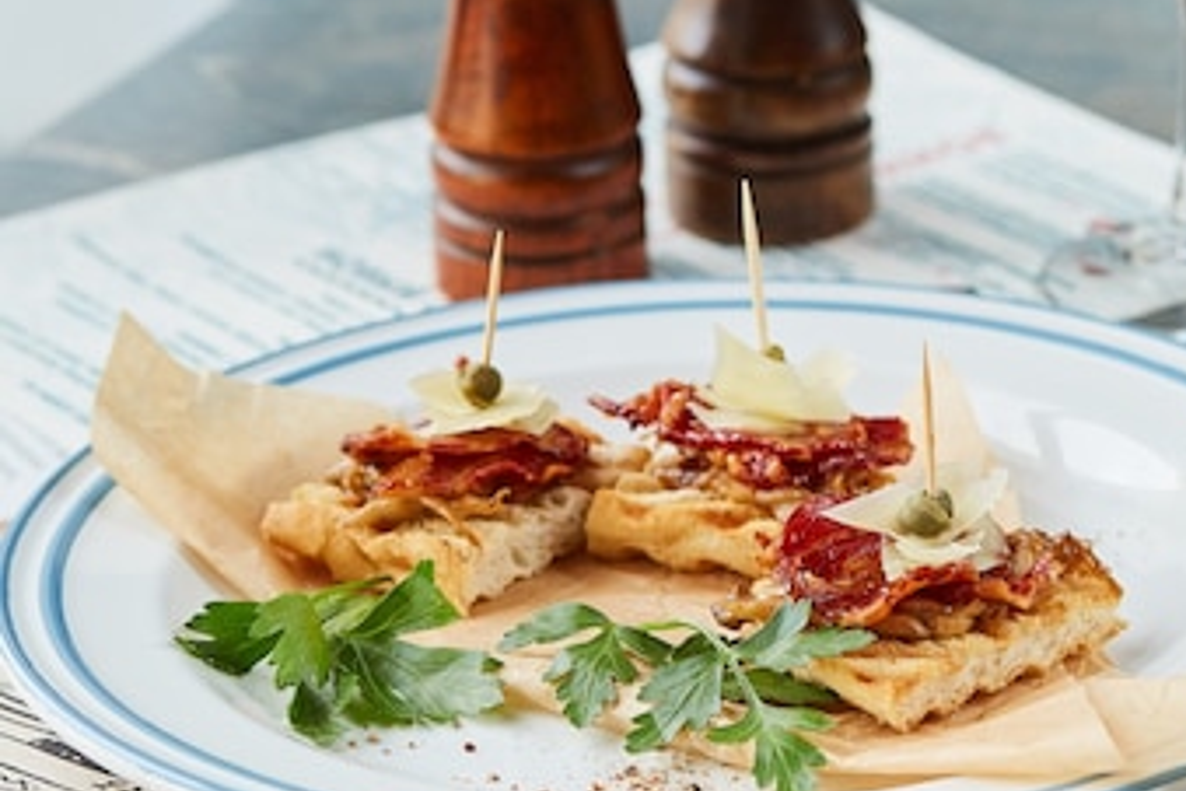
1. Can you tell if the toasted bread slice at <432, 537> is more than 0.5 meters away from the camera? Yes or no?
yes
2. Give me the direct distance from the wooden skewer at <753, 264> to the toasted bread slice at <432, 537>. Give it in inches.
about 3.4 inches
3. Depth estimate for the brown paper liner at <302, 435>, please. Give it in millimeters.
about 979 millimeters
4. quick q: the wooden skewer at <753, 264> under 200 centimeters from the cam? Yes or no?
yes
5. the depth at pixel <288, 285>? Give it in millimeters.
about 1152 millimeters
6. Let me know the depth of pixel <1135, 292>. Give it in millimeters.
about 1123 millimeters
